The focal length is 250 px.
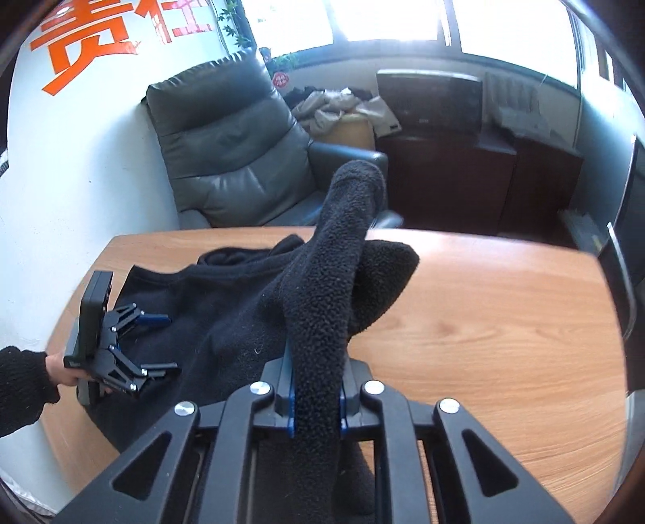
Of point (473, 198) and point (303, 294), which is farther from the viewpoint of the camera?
point (473, 198)

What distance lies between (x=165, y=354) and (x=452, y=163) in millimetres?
1256

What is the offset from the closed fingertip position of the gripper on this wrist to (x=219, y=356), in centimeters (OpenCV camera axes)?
(-11.2, 5.9, 13.7)

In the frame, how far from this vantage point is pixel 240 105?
831 mm

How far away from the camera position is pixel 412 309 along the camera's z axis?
0.29 m

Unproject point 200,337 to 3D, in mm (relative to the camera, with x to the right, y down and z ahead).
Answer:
(-154, 84, 306)

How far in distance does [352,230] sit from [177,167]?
103.9cm

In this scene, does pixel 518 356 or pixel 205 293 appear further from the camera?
pixel 205 293

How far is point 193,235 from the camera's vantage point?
566 millimetres

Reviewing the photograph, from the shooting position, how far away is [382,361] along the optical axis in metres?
0.26

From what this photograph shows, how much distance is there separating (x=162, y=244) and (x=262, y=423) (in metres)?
0.67

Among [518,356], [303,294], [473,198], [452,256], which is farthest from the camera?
[473,198]

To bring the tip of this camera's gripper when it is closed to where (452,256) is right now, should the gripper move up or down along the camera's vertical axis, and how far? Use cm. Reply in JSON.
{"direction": "up", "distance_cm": 6.4}

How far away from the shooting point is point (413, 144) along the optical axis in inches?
37.46

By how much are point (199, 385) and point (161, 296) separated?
198 millimetres

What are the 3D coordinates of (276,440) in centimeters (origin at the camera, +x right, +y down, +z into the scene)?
(-1.2, 5.3, 6.7)

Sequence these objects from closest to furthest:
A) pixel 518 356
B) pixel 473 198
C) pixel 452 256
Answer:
pixel 518 356
pixel 452 256
pixel 473 198

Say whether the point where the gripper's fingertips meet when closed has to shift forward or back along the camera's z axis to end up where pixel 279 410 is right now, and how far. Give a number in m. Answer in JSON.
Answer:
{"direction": "back", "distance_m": 0.056}

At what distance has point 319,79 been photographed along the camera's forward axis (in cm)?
120.4

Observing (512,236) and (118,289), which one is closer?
(118,289)

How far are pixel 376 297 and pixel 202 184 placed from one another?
968mm

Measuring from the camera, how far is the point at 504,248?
302 millimetres

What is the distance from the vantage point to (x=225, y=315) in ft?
1.05

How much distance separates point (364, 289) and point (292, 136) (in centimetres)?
106.9

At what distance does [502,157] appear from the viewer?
820mm

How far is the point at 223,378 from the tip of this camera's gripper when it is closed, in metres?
0.18

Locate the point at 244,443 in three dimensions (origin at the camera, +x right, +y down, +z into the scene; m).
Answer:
(-0.018, 0.044, 0.053)
